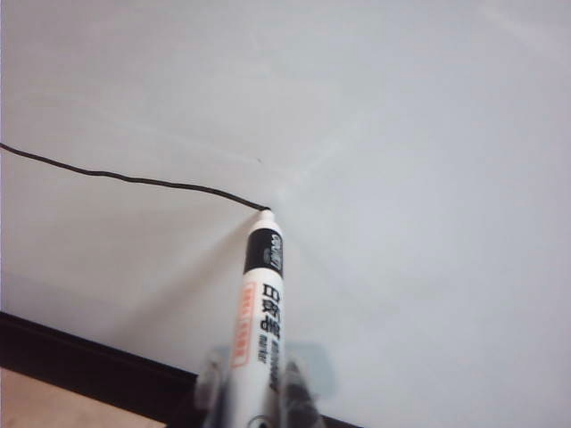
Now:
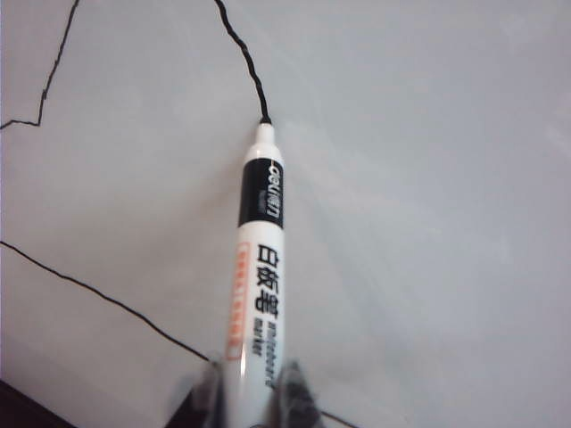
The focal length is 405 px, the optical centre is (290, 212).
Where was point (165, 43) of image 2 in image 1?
out of view
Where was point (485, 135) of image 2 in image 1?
out of view
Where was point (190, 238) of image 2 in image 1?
out of view
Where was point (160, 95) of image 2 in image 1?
out of view
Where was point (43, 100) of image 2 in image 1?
out of view
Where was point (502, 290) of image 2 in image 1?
out of view
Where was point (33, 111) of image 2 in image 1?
out of view
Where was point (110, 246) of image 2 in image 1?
out of view
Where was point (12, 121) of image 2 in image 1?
out of view
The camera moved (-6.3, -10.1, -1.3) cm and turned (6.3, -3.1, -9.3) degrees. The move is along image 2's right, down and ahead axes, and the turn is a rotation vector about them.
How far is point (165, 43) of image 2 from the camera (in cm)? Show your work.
Same point in image 1: out of view, so can't triangulate
Depth by eye ≈ 17.1 cm
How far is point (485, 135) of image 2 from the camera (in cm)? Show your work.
Same point in image 1: out of view, so can't triangulate
Depth by eye ≈ 13.8 cm
